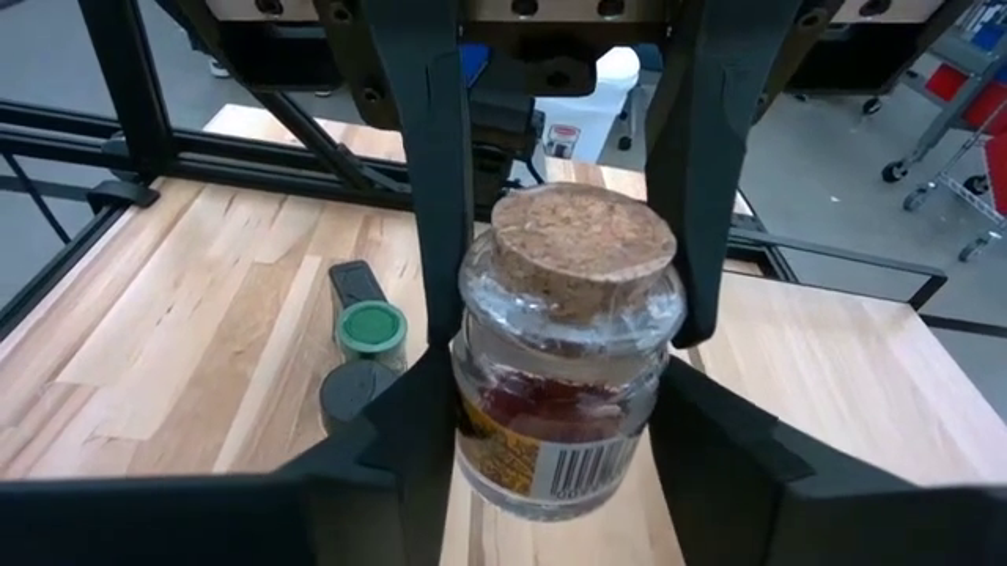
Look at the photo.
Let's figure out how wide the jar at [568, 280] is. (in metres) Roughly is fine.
0.03 m.
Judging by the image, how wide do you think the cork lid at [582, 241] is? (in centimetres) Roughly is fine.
3 cm.
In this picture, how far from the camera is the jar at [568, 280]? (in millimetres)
75 mm.
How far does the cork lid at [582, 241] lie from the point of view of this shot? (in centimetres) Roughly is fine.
8 cm.
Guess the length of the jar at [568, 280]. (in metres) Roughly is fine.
0.06 m.
